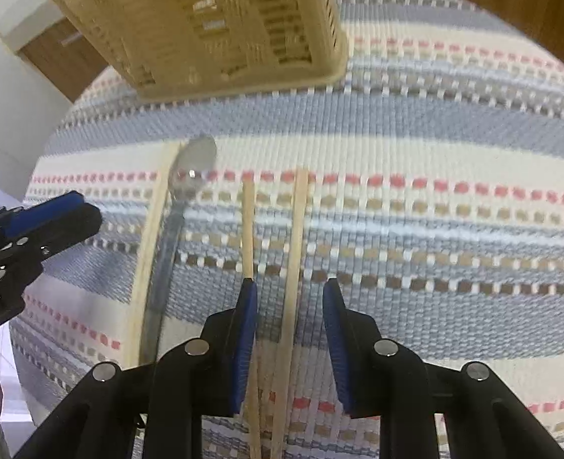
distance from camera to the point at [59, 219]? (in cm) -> 13.4
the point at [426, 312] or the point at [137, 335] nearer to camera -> point at [426, 312]
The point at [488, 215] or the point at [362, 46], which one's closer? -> point at [488, 215]
